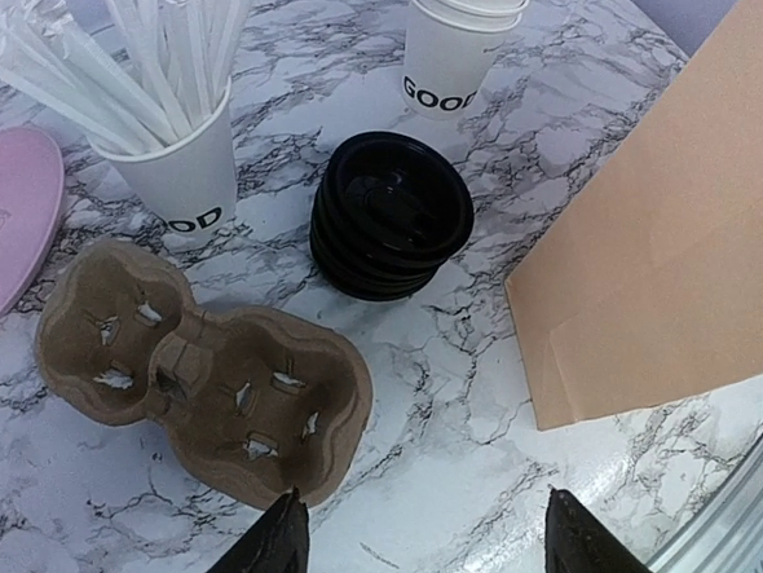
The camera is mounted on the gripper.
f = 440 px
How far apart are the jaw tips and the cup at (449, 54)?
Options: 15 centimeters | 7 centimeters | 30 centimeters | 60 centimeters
30 centimeters
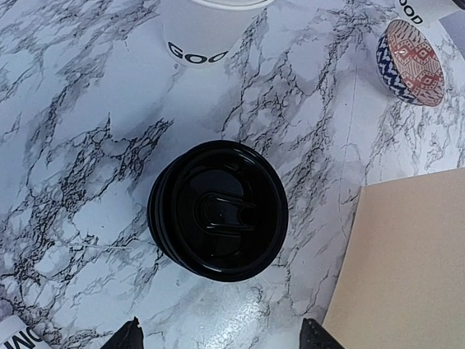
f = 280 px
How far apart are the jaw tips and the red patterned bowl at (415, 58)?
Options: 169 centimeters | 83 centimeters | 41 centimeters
41 centimeters
